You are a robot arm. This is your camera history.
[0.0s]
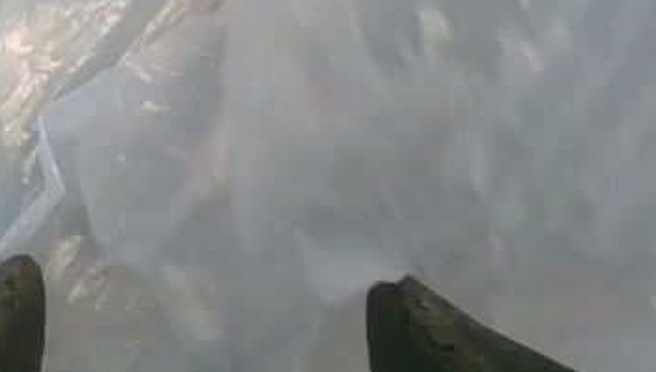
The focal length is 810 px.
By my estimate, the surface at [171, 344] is 160 mm from the camera.
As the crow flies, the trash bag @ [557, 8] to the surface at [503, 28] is 13 mm.
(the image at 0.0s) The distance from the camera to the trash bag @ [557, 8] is 186 mm.
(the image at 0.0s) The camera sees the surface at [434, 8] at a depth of 180 mm.
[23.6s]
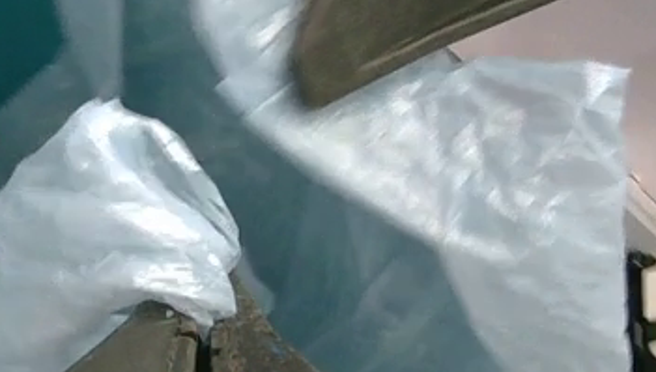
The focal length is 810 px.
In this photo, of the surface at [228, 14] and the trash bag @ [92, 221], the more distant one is the surface at [228, 14].
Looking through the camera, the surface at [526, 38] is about 756 mm away.
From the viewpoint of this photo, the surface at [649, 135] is 772 mm away.
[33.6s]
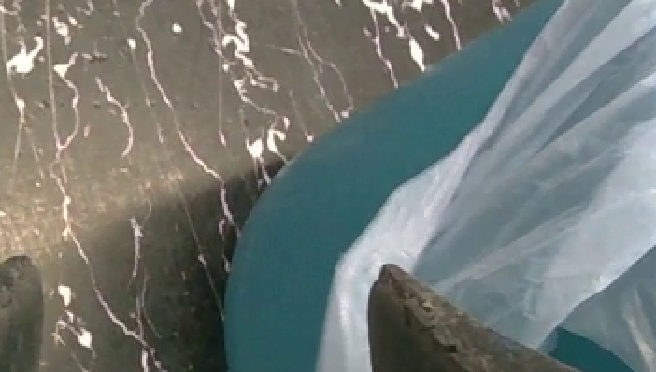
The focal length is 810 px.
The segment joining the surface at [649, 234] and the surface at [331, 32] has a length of 344 mm.
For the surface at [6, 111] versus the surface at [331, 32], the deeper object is the surface at [331, 32].
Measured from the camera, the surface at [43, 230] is 353 mm away.
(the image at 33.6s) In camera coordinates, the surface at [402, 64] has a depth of 483 mm.
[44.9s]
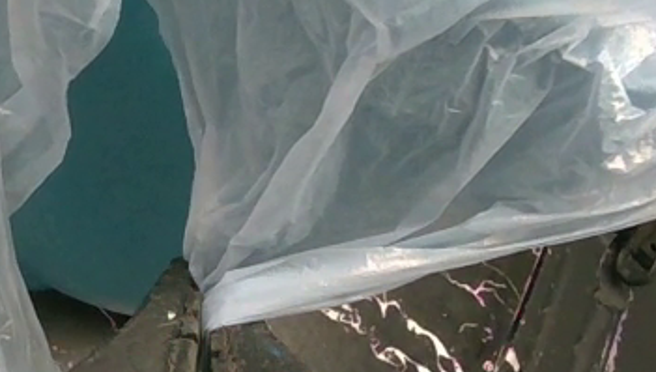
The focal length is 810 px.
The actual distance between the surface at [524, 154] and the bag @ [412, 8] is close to 25 mm.
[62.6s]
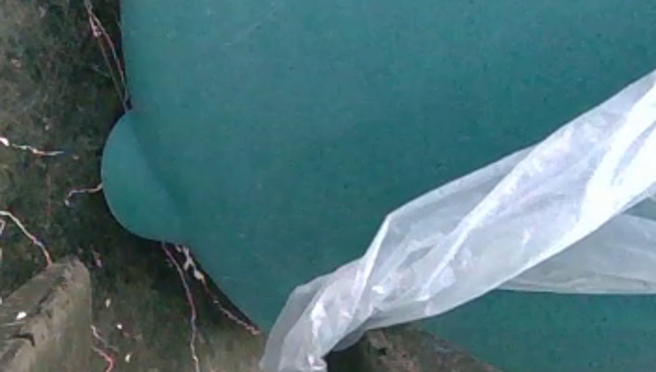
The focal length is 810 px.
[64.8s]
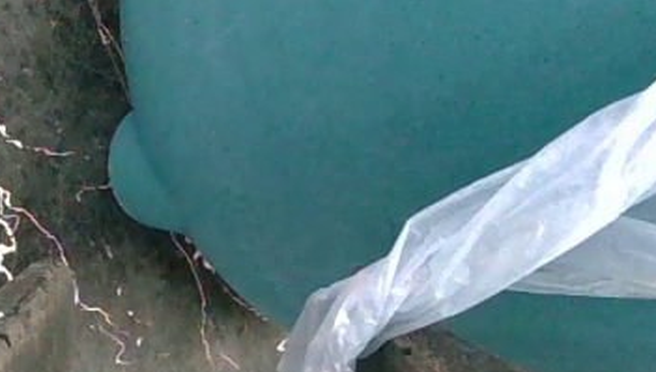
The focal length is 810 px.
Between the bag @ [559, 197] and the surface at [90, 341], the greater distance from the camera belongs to the surface at [90, 341].
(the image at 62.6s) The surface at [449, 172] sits 132 mm from the camera.
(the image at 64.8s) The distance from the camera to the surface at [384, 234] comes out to 148 mm.
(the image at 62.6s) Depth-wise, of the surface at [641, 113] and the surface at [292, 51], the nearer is the surface at [641, 113].
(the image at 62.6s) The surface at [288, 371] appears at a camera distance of 120 mm.
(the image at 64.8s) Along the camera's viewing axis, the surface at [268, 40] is 147 mm out.
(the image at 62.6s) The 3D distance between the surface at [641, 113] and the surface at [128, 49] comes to 118 mm.
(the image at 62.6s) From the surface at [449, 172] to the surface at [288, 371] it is 40 mm.
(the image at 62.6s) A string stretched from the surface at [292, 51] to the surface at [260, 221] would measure 39 mm.
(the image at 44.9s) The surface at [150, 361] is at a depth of 93 mm.
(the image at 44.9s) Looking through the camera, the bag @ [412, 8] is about 99 mm away.
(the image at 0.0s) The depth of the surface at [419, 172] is 176 mm.
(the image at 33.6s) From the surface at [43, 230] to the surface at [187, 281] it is 73 mm.
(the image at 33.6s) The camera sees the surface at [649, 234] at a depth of 133 mm.
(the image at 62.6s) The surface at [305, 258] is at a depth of 162 mm.
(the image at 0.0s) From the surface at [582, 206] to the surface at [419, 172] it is 36 mm.
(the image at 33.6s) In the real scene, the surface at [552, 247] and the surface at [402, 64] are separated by 355 mm, point to point.
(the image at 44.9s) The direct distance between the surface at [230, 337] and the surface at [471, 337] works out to 362 mm.
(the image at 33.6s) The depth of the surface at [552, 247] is 138 mm.
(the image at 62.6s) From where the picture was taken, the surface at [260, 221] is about 164 mm away.
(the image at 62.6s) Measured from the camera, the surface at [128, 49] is 181 mm away.
